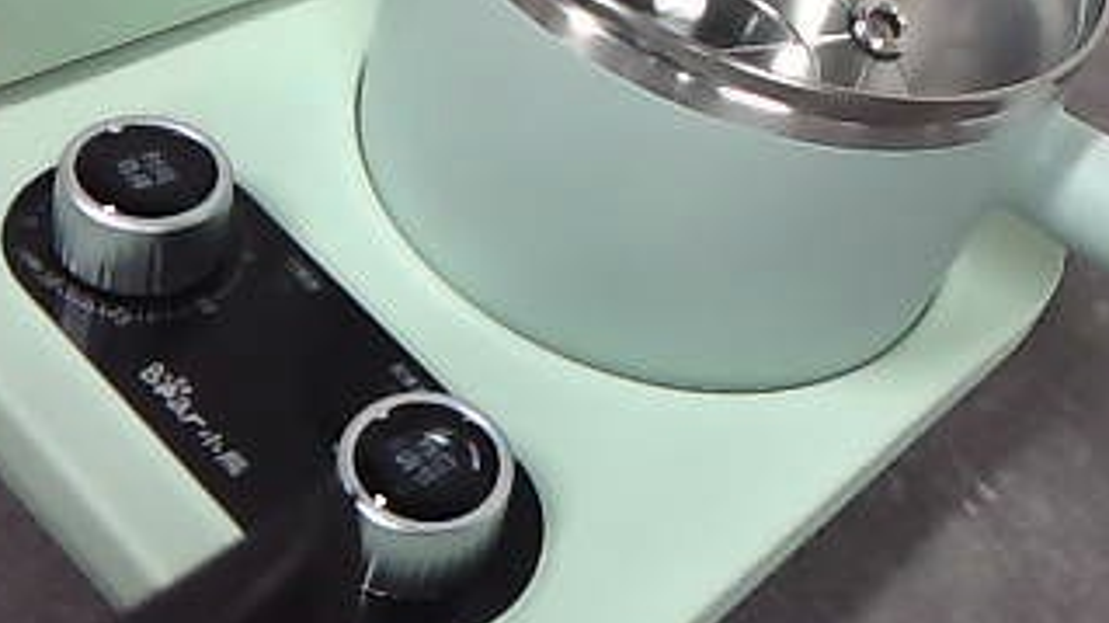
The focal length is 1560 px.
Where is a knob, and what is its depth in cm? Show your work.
Location: (147, 186)
Endpoints: (142, 116), (142, 297)
Size in the image = 297 - 116 = 181 px
Actual size: about 3.8 cm
Distance = focal length * actual size / size in the image = 1560 * 3.8 / 181 = 32.8 cm
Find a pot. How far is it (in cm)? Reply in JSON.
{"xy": [634, 127], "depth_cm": 29.9}
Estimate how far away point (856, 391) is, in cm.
36.4
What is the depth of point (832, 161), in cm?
30.2
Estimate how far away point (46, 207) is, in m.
0.321
